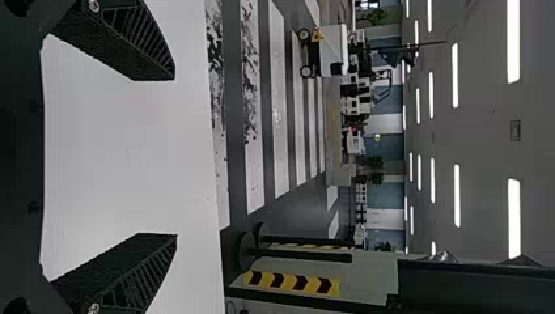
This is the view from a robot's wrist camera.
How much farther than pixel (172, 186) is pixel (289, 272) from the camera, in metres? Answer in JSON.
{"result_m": 1.94}
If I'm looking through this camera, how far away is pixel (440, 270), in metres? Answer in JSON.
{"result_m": 1.34}
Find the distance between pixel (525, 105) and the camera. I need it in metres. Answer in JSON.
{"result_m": 3.11}
